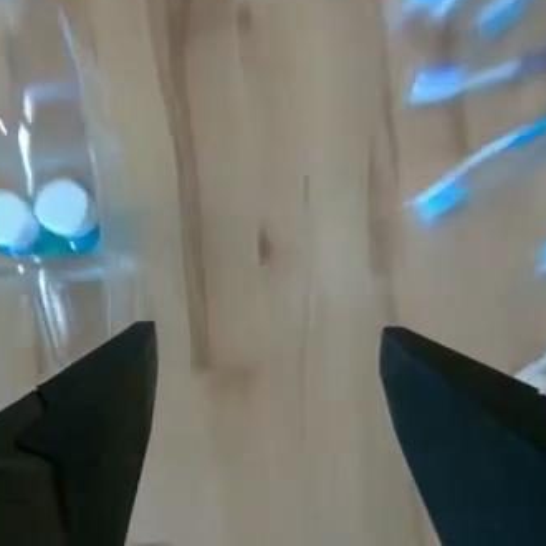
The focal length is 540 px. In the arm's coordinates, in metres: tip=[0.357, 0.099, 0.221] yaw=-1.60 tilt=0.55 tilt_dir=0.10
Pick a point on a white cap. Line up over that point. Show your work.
White cap: at (63, 209)
Where the gripper would land: (270, 357)
Offset right in the picture ≈ -0.101 m
Offset up in the picture ≈ 0.072 m
Picture right, in the arm's axes = (cos(yaw), sin(yaw)) = (cos(-1.60), sin(-1.60)) = (-0.029, -1.000)
Picture up, in the arm's axes = (-sin(yaw), cos(yaw)) = (1.000, -0.029)
Move = offset right × picture right + offset up × picture up = -0.101 × (-0.029, -1.000) + 0.072 × (1.000, -0.029) = (0.075, 0.099) m
Goal = tip + move = (0.357, 0.099) + (0.075, 0.099) = (0.432, 0.198) m
Length of the move = √(0.075² + 0.099²) = 0.124 m
Lined up to begin with (within 0.02 m)? 0.124 ≥ 0.02, so no
